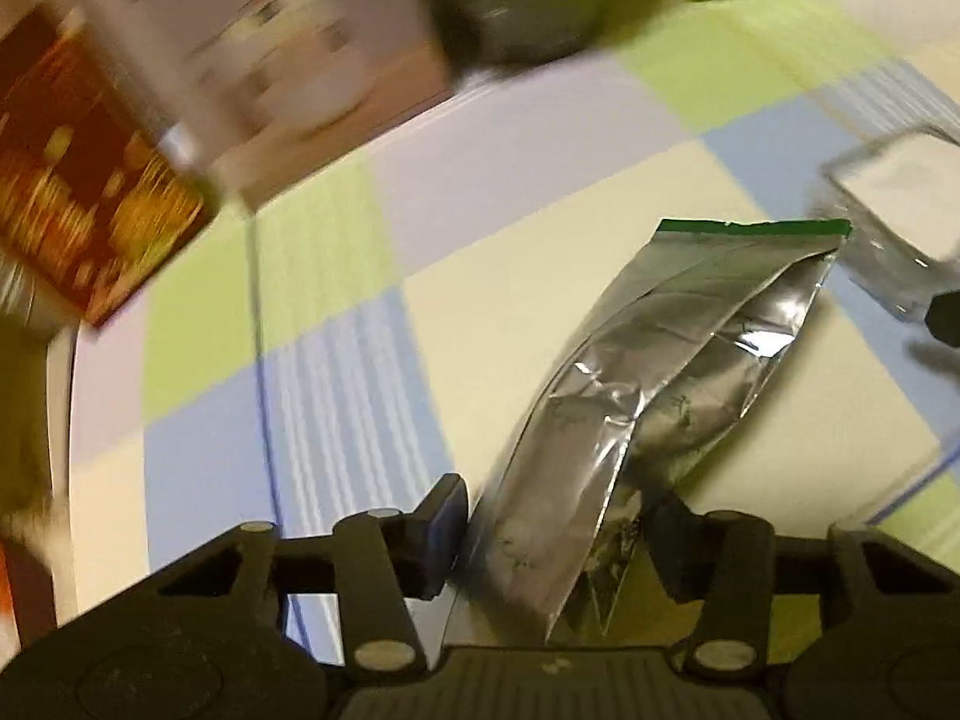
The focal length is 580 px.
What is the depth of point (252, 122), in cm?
24.3
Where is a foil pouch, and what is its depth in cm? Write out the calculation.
Pixel: (668, 361)
Endpoints: (566, 348), (714, 446)
Apparent size = √((714 − 566)² + (446 − 348)²) = 178 px
Physical size ≈ 4.0 cm
Distance = focal length × physical size ÷ apparent size = 580 × 4.0 ÷ 178 = 13.0 cm
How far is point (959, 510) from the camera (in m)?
0.15
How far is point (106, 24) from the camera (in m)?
0.17
